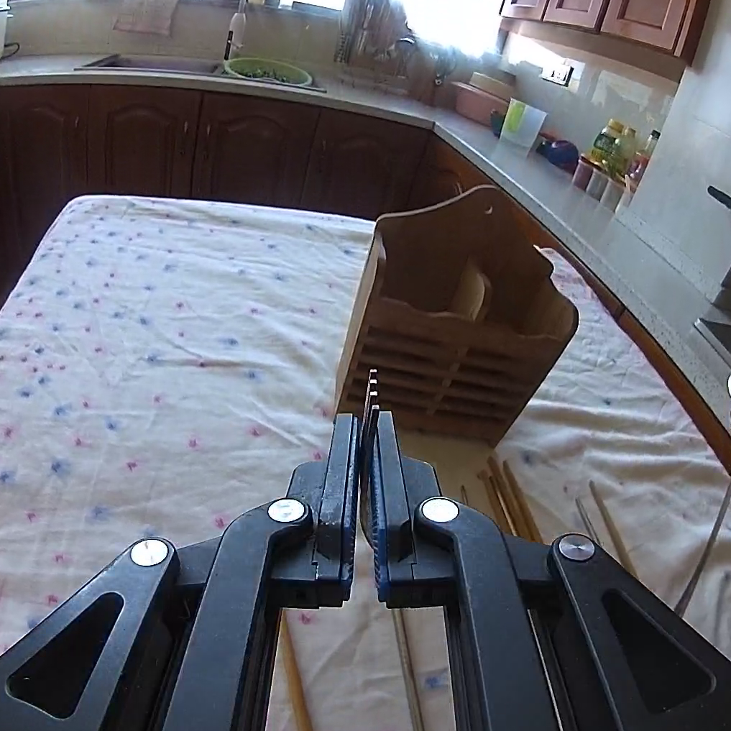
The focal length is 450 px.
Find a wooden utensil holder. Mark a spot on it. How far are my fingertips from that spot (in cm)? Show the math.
Where the fingertips would meet: pixel (357, 428), depth ≈ 13.1 cm
Wooden utensil holder: pixel (461, 318), depth ≈ 27.5 cm
Forward = object depth - fingertip depth = 27.5 - 13.1 = 14.4 cm
Right of the fingertips ≈ 6.5 cm
Down from the fingertips ≈ -3.1 cm
Total distance = √(forward² + right² + down²) = √(14.4² + 6.5² + (-3.1)²) = 16.1 cm
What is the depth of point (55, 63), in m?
1.07
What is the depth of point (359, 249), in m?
0.56
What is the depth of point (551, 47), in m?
1.51
